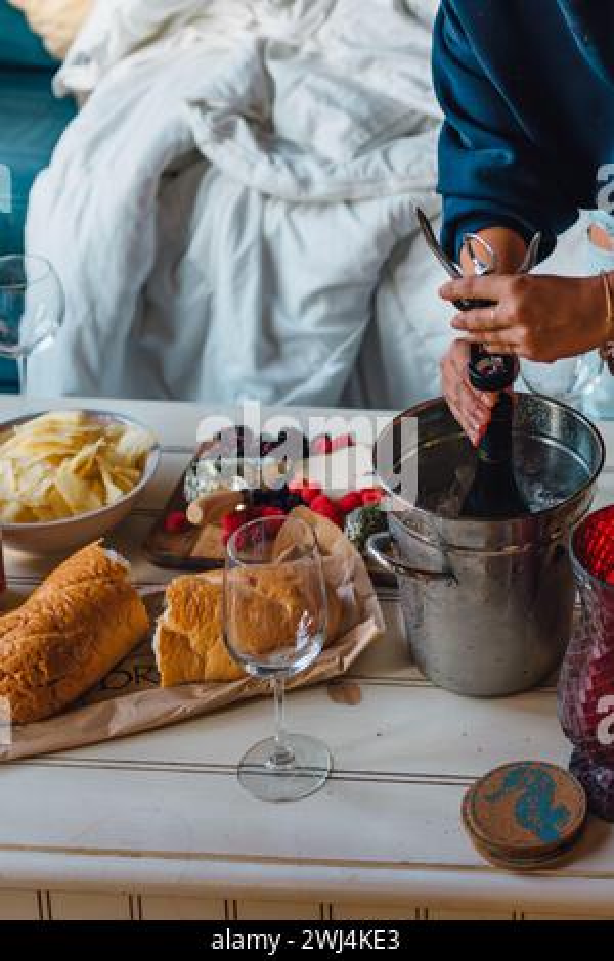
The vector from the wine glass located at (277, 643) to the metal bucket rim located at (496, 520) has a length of 0.2m.
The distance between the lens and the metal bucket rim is 1.5m.
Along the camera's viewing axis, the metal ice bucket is 1.5m out.
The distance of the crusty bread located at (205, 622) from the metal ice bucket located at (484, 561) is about 0.3m.
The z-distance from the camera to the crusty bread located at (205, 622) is 1.6m.
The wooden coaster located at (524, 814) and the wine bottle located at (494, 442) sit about 0.3m from each other.
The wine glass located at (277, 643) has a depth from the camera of 1.5m.
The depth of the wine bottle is 1.6m.
